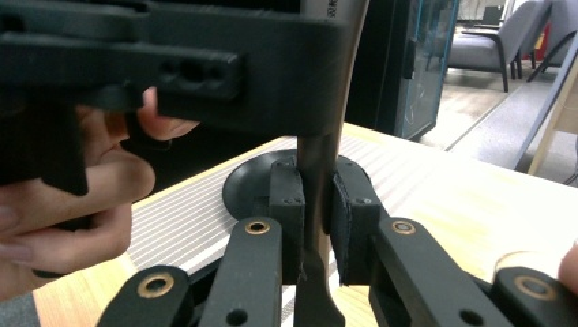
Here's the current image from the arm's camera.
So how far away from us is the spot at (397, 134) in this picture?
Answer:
64.0 in.
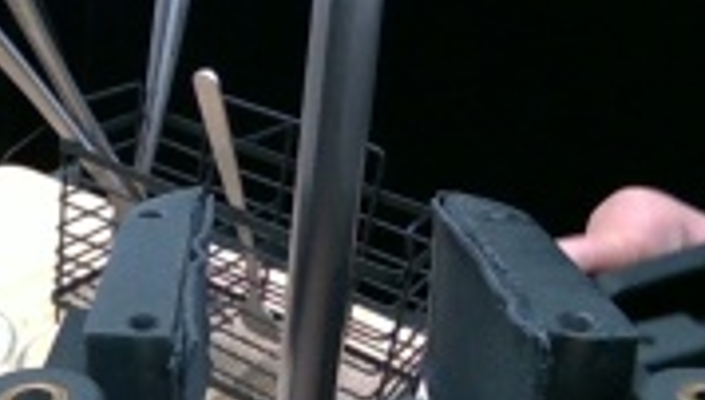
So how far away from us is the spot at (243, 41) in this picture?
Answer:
55.5 in.
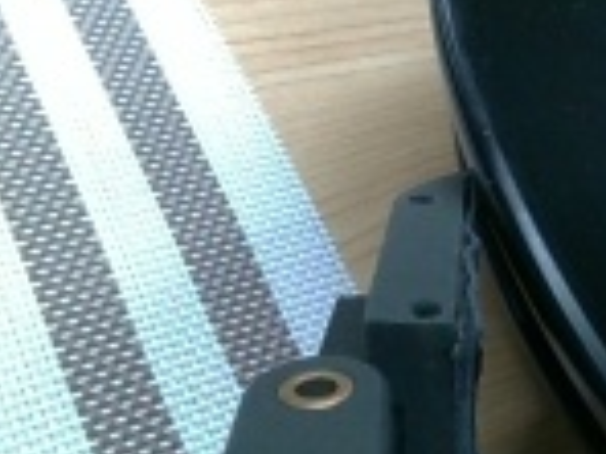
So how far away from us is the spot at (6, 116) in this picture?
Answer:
6.4 in.
